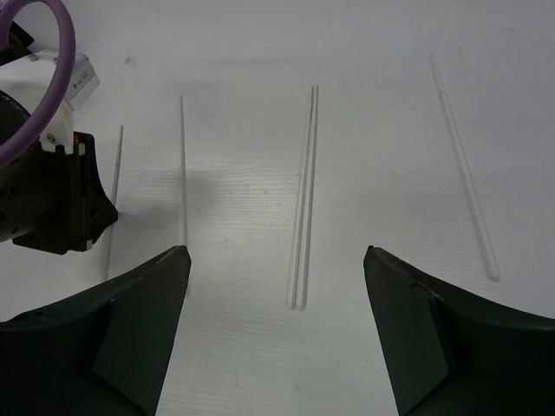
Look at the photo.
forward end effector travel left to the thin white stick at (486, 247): 8 centimeters.
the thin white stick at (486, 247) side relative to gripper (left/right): Right.
